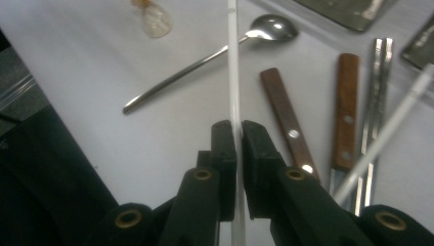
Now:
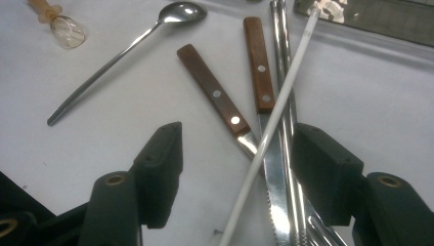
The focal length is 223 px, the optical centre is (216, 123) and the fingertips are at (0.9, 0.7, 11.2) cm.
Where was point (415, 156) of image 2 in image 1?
out of view
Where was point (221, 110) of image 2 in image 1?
[294, 152]
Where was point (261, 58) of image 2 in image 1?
[350, 107]
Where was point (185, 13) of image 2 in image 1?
[275, 29]
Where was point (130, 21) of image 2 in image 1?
[217, 22]
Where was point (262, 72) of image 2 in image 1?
[348, 124]
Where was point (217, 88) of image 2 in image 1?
[295, 127]
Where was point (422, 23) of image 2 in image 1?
out of view
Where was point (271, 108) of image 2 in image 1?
[349, 167]
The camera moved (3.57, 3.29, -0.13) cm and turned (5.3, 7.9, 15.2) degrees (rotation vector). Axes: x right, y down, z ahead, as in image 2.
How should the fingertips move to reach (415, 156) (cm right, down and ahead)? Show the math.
Match in image 1: out of view, so can't triangulate
Depth by eye ≈ 14.1 cm
Right of the camera = (x - centre x) × depth / focal length = (415 - 216) × 14.1 / 223 = 12.6 cm
Down from the camera = (y - centre y) × depth / focal length = (156 - 123) × 14.1 / 223 = 2.1 cm
Offset = (right, down, depth) - fingertips = (12.6, 2.1, 14.1) - (0.9, 0.7, 11.2) = (11.7, 1.4, 2.9) cm
Between the fingers? no
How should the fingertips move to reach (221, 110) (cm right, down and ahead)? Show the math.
Match in image 1: (294, 152)
Lens distortion: small
Corrected for the turn = (294, 152) rotated by (-5.3, -7.9, -15.2) degrees = (269, 154)
Disparity in x = 269 - 221 = 48 px
Pixels from centre = 269 - 216 = 53 px
Depth = (focal length × move right - pixels from centre × move ahead) / disparity = (223 × 3.57 - 53 × (-0.13)) / 48 = (796.11 - (-6.89)) / 48 = 803 / 48 = 16.7 cm
Right of the camera = (x - centre x) × depth / focal length = (221 - 216) × 16.7 / 223 = 0.4 cm
Down from the camera = (y - centre y) × depth / focal length = (110 - 123) × 16.7 / 223 = -1.0 cm
Offset = (right, down, depth) - fingertips = (0.4, -1.0, 16.7) - (0.9, 0.7, 11.2) = (-0.5, -1.7, 5.5) cm
Between the fingers? no
